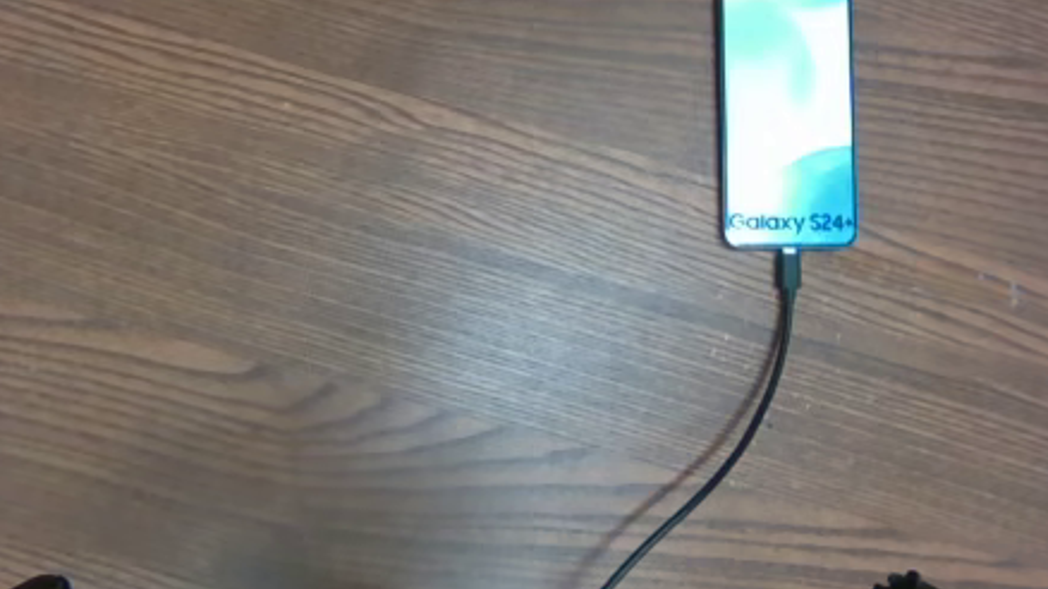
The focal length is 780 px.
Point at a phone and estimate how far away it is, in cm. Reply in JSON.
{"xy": [783, 3], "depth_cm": 42.8}
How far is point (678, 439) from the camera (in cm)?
42.5
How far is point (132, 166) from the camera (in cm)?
41.4
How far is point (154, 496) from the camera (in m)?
0.41
